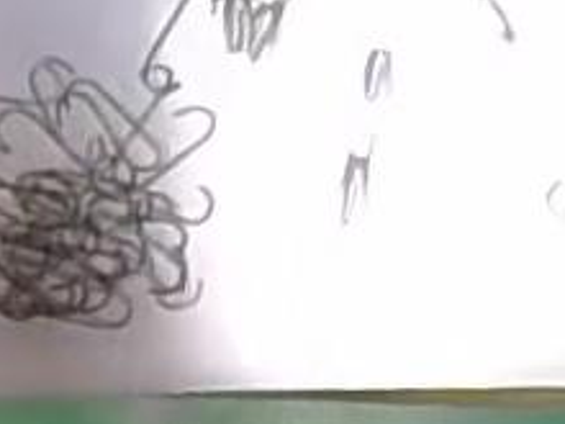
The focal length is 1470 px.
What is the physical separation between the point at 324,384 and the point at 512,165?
0.349 feet

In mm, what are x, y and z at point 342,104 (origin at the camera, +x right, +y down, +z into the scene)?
(22, -39, 536)

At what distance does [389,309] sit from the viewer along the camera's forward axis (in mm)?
536

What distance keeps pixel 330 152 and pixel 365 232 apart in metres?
0.032

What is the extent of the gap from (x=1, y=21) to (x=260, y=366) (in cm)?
15.4

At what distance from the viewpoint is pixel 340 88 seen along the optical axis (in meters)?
0.537

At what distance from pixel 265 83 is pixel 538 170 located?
106mm

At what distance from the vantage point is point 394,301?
0.536 meters

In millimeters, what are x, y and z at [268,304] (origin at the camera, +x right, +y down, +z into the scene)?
(-5, 33, 528)

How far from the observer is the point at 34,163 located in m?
0.522

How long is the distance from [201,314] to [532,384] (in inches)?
5.01

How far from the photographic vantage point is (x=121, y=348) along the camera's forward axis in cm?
51.8

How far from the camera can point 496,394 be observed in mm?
549

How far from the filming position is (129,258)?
0.521 metres

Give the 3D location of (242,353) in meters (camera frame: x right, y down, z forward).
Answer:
(-0.014, 0.051, 0.525)

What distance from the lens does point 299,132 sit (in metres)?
0.534

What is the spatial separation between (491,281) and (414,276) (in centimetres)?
2.9

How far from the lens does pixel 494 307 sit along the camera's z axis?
0.541m
